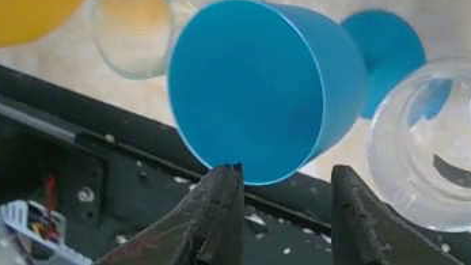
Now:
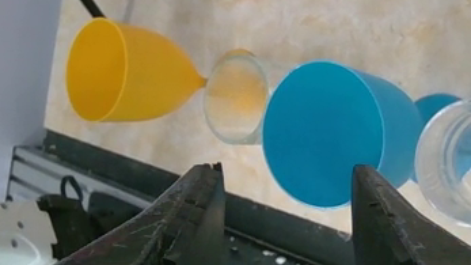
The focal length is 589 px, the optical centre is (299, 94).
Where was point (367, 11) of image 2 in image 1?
out of view
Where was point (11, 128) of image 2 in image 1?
out of view
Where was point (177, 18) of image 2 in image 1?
out of view
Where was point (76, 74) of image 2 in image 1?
out of view
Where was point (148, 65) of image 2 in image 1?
out of view
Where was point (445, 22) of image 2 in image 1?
out of view
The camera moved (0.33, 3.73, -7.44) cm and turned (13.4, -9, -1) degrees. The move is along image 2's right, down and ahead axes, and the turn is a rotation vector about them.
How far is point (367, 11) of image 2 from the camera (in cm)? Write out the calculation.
In image 1: out of view, so can't triangulate
Depth ≈ 51.2 cm
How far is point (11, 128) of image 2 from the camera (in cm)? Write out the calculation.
In image 1: out of view, so can't triangulate
Depth ≈ 84.2 cm
